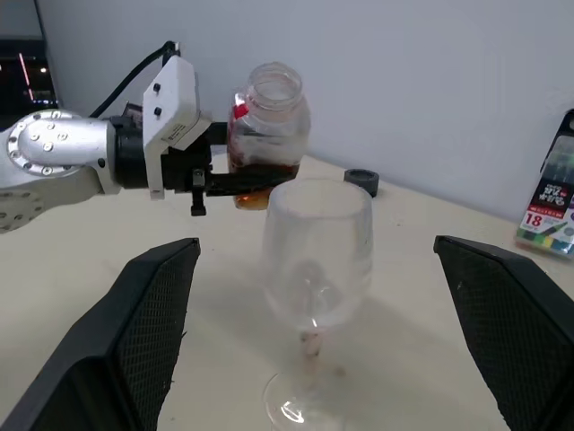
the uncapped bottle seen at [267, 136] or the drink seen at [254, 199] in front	The uncapped bottle.
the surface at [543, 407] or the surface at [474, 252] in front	The surface at [543, 407].
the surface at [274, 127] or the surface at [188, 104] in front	The surface at [188, 104].
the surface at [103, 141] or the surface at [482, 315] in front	The surface at [482, 315].
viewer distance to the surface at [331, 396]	27.2 centimeters.
